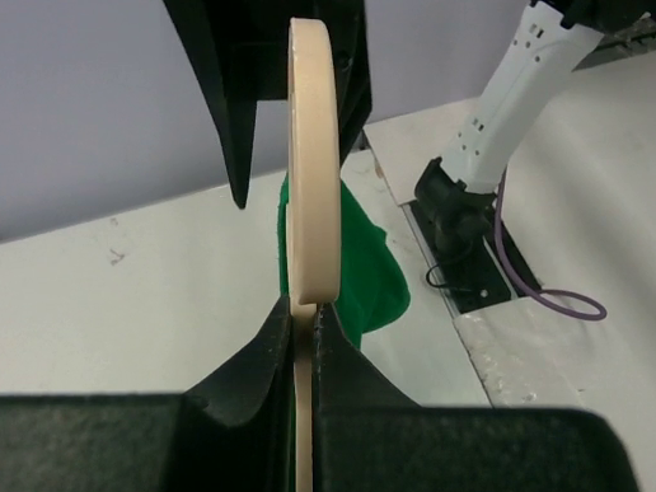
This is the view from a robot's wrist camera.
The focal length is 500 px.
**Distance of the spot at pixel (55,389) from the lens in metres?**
0.642 meters

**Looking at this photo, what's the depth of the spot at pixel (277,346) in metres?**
0.112 meters

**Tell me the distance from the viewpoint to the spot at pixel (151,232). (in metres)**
0.794 meters

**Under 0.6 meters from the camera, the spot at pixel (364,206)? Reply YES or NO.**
NO

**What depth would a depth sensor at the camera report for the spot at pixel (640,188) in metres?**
0.716 meters

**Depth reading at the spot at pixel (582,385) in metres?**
0.557 meters

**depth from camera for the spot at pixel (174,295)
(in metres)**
0.711 meters

